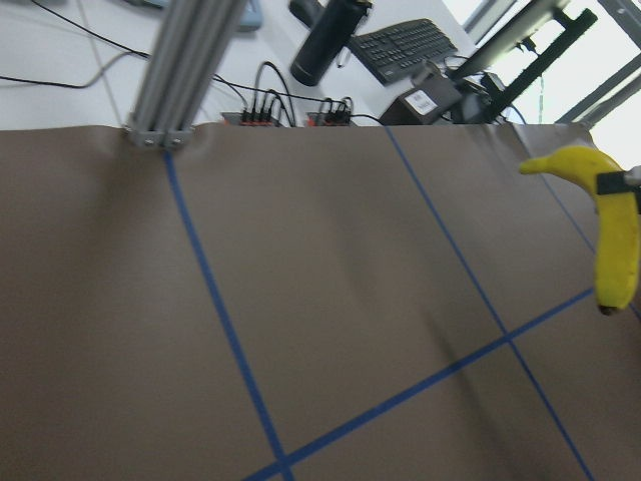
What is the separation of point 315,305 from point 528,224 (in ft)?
1.780

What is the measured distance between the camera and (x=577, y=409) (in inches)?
27.35

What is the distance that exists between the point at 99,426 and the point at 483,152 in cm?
81.5

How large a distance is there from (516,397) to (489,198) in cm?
36.5

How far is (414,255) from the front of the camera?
2.266ft

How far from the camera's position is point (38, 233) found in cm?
41.6

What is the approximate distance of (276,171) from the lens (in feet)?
2.043

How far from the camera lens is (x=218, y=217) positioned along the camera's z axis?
0.532 meters

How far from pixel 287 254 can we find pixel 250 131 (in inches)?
7.53

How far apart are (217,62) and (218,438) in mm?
354

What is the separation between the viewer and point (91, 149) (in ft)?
1.603

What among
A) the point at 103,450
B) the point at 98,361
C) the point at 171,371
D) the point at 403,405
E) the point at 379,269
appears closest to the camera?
the point at 103,450

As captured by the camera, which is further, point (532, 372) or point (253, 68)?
point (253, 68)

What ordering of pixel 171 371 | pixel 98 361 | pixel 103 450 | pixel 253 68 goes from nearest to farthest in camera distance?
pixel 103 450 < pixel 98 361 < pixel 171 371 < pixel 253 68

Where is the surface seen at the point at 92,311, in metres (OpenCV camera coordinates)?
(-0.200, 0.060, 0.408)

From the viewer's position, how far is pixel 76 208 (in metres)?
0.448

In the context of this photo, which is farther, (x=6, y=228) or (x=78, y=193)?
(x=78, y=193)

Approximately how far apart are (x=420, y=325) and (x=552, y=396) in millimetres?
239

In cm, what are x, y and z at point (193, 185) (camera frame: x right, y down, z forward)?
(-14.6, -6.5, 53.7)

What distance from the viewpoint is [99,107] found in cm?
65.0

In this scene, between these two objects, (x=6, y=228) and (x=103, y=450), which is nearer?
(x=103, y=450)

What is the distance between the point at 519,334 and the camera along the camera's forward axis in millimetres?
695

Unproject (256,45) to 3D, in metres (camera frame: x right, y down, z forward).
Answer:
(-0.124, -0.385, 0.908)
